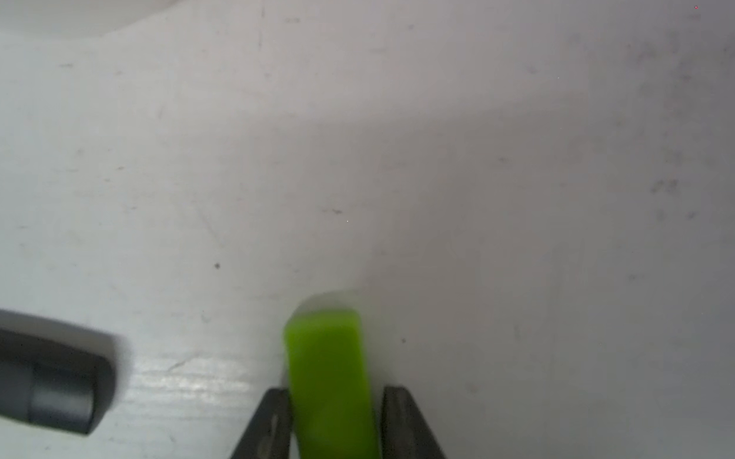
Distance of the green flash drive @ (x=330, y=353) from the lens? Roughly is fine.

About 9 cm from the camera.

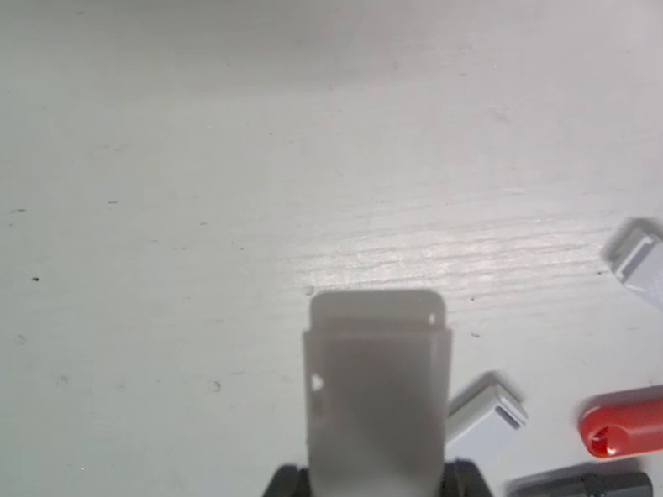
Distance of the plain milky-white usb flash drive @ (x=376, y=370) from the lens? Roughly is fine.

About 8 cm from the camera.

